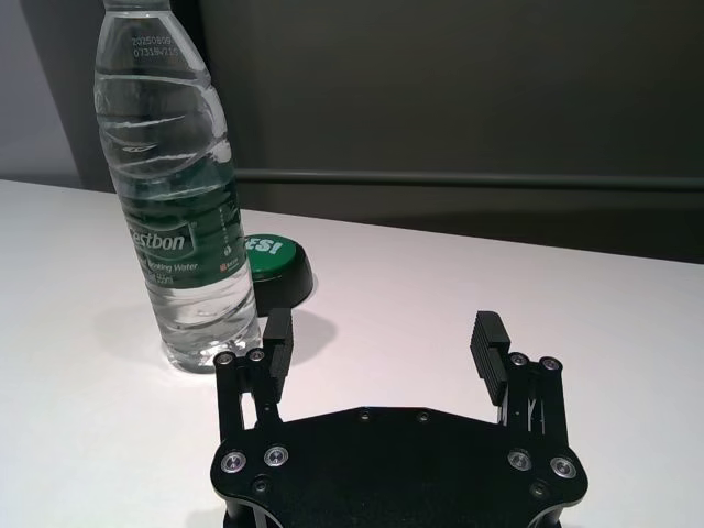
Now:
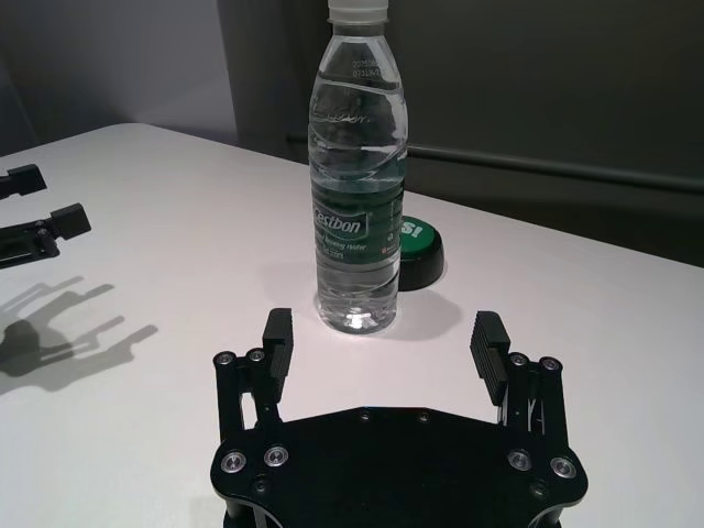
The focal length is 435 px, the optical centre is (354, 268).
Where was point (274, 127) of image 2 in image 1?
hidden
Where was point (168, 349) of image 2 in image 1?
out of view
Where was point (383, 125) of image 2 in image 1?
[189, 120]
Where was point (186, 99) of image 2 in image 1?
[9, 142]
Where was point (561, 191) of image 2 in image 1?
[435, 203]
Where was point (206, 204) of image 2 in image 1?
[32, 254]
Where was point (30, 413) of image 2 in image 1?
out of view
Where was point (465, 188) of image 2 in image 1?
[346, 211]
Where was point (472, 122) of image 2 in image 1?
[341, 145]
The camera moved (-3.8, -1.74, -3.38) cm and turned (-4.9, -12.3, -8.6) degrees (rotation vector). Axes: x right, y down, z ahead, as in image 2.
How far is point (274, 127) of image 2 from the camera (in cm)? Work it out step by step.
Same point in image 1: hidden, so can't triangulate
Estimated depth: about 78.9 cm
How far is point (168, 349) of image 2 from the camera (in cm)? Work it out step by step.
Same point in image 1: out of view, so can't triangulate
Estimated depth: about 31.9 cm
